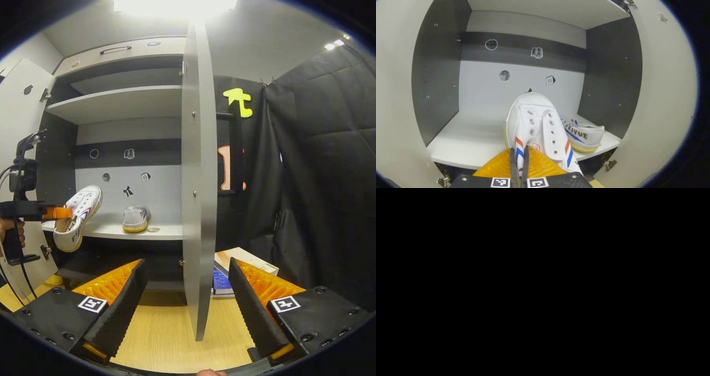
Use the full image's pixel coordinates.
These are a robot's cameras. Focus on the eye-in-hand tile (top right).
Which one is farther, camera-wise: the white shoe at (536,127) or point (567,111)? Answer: Point (567,111)
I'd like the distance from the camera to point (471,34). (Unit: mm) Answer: 324 millimeters
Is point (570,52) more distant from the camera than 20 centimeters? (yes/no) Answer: Yes
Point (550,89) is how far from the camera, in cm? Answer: 48.9 centimeters
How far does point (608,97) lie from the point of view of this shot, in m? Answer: 0.403 meters
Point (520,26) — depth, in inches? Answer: 15.1 inches
